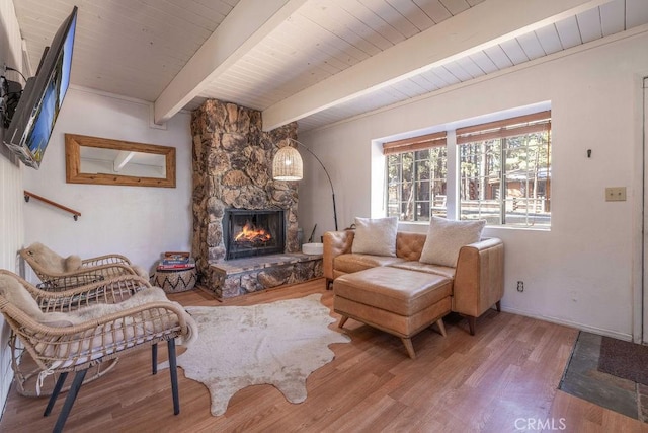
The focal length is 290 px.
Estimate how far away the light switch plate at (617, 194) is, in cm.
226.8
